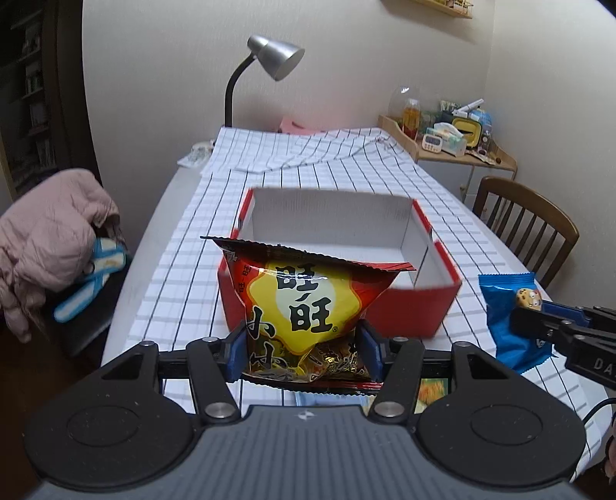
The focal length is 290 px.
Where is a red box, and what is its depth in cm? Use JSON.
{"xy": [354, 226], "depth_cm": 49.7}
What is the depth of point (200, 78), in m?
0.903
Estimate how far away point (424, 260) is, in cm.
40.8
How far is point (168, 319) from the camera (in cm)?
37.1
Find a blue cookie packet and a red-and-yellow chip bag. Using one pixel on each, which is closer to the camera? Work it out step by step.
Blue cookie packet: pixel (505, 292), depth ≈ 17.3 cm
Red-and-yellow chip bag: pixel (302, 299), depth ≈ 12.8 cm
Comparison: 12.8 < 17.3
Answer: red-and-yellow chip bag
